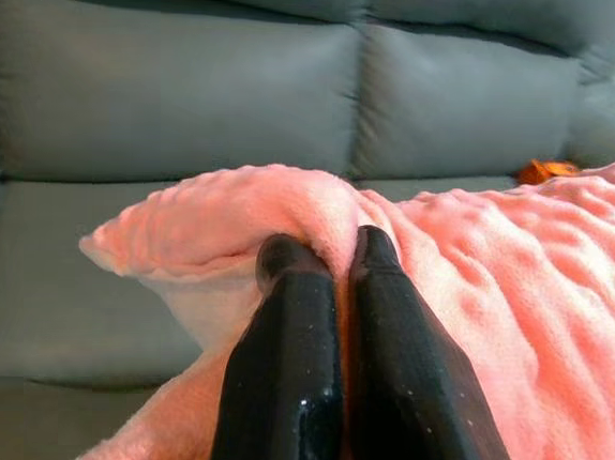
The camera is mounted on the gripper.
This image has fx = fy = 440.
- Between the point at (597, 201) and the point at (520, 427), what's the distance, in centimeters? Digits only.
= 11.4
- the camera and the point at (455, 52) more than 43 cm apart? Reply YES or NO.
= YES
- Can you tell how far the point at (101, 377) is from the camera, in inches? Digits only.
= 16.6
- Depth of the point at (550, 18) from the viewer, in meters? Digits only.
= 0.821
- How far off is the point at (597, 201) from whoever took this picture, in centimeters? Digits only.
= 16.5
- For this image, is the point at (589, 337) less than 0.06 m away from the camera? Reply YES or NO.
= NO
